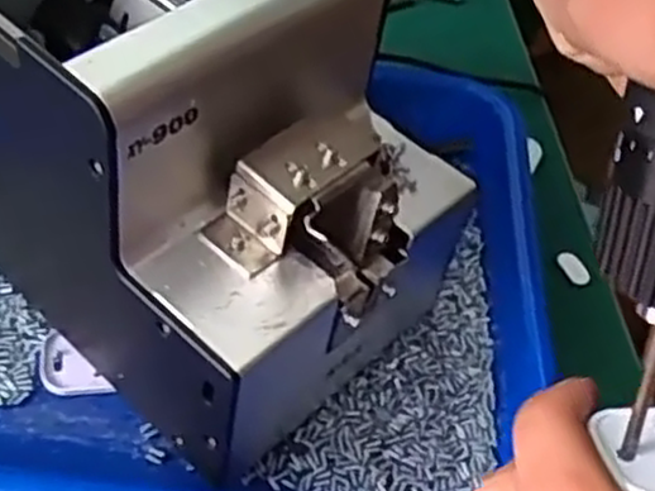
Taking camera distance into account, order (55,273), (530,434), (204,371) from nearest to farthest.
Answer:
(530,434), (204,371), (55,273)

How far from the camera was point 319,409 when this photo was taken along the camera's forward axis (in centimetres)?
36.4

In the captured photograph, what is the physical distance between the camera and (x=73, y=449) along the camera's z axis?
0.337 m

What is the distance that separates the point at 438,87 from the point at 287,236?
0.184 metres

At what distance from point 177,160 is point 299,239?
0.153ft

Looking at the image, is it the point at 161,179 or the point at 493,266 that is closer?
the point at 161,179

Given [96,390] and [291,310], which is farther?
[96,390]

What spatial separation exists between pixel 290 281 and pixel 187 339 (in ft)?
0.132

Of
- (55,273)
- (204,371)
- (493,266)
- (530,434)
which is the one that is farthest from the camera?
(493,266)

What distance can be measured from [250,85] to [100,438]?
0.143 meters

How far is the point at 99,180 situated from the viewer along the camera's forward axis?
0.886 ft

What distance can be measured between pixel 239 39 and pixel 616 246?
0.473 feet

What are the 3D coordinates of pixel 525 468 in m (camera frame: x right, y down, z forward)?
(0.042, 0.047, 0.206)

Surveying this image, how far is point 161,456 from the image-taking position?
0.345 metres

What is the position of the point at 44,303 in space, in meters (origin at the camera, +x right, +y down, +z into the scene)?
(-0.112, 0.023, 0.367)

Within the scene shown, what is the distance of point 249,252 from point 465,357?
12.5 cm

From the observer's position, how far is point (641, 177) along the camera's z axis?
170 mm

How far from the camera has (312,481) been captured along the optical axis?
347 mm

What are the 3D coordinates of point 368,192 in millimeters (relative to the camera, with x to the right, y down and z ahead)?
(13, -18, 316)

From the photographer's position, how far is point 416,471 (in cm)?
35.6

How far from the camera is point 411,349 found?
1.280 ft

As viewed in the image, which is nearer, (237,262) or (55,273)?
(237,262)

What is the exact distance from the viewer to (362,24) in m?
0.331
